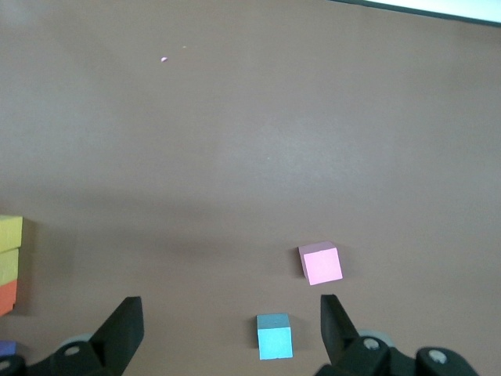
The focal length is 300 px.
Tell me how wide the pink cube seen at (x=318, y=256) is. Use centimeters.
~6.7 cm
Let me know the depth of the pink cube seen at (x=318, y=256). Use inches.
~21.6 in
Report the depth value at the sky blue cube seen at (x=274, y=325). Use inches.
~22.3 in
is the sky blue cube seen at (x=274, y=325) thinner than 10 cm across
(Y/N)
Y
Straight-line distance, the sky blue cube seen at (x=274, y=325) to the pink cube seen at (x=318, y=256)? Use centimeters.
~15.6 cm
